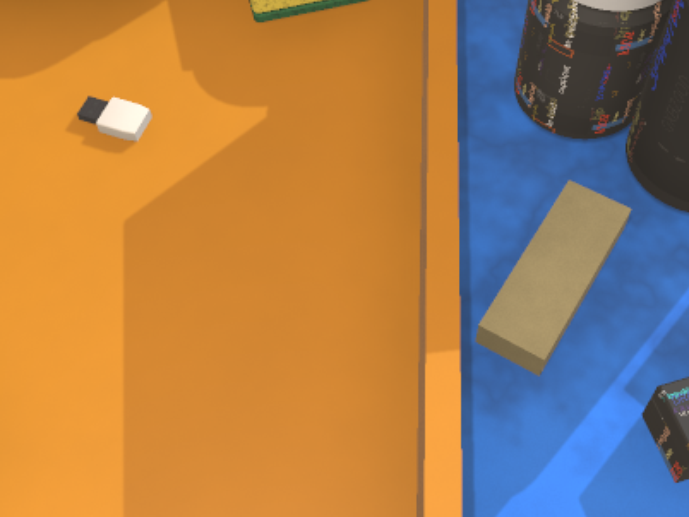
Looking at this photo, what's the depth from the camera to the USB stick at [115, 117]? About 486 millimeters from the camera.
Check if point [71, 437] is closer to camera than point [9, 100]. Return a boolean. True
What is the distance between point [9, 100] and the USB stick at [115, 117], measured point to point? Best guess: 60 millimeters.
